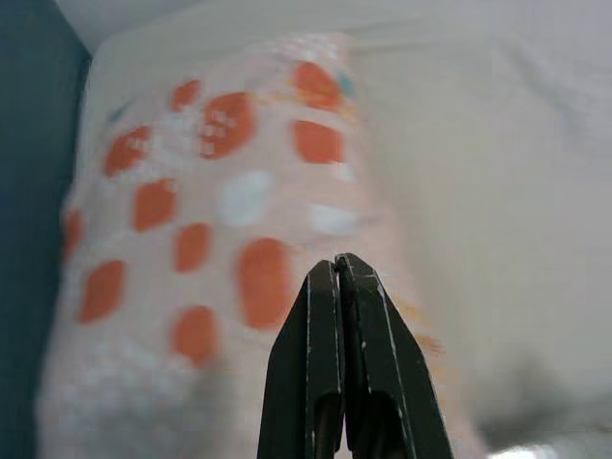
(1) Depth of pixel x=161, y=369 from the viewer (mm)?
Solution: 307 mm.
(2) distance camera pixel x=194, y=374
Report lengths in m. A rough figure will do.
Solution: Estimated at 0.30 m.
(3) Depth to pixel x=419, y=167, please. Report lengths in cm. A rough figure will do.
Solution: It's 50 cm away.
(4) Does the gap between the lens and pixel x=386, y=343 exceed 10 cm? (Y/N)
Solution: N.
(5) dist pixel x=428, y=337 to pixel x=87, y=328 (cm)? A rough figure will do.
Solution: Somewhere around 30 cm.
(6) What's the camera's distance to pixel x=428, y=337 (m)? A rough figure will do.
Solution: 0.34 m, roughly.
